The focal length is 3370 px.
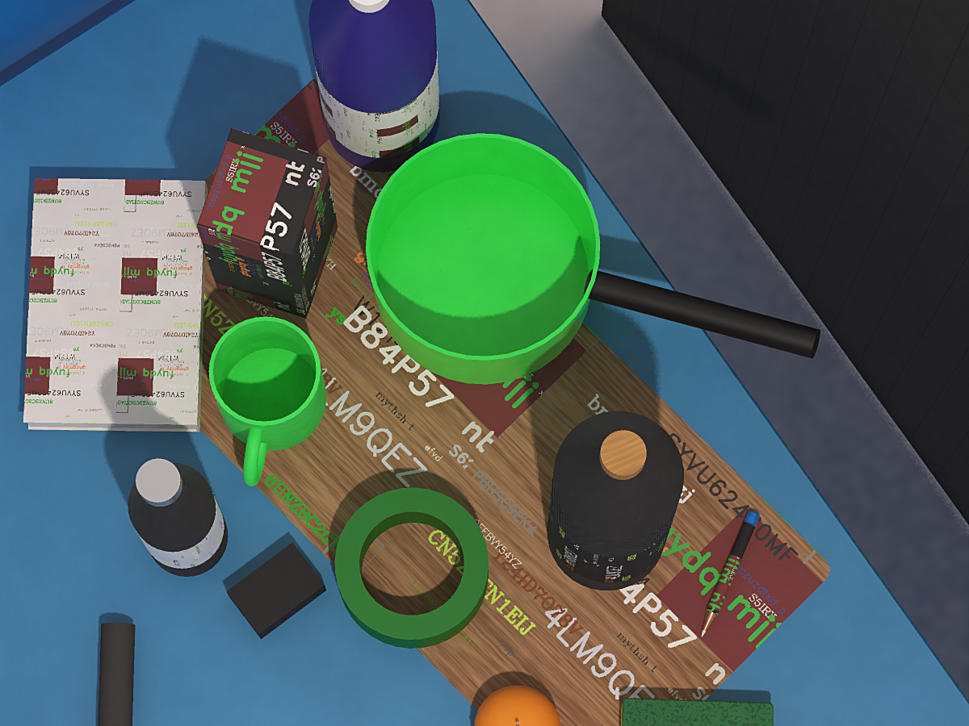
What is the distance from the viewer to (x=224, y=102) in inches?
101.01

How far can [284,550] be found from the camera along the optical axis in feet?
8.086

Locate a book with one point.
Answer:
[115,306]

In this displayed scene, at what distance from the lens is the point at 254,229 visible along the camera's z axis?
7.691 ft

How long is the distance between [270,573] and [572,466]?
1.037 feet

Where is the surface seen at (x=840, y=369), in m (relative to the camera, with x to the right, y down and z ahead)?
(0.361, 0.007, 3.424)

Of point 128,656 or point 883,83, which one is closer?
point 128,656

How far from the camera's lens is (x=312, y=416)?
8.083 ft

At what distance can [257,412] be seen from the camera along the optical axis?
8.232 feet

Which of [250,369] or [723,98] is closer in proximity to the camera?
[250,369]

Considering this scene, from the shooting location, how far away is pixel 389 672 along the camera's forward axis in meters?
2.472

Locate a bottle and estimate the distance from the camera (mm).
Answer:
(613,499), 2225 mm

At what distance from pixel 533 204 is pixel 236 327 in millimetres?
262

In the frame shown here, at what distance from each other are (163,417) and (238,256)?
0.522 feet

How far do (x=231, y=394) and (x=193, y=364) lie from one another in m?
0.040

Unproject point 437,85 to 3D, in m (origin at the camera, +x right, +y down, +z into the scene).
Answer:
(-0.034, -0.203, 2.461)

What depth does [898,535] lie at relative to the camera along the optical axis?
338.8 cm

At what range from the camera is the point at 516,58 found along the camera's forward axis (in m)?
3.495

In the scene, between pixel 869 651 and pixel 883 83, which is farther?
pixel 883 83
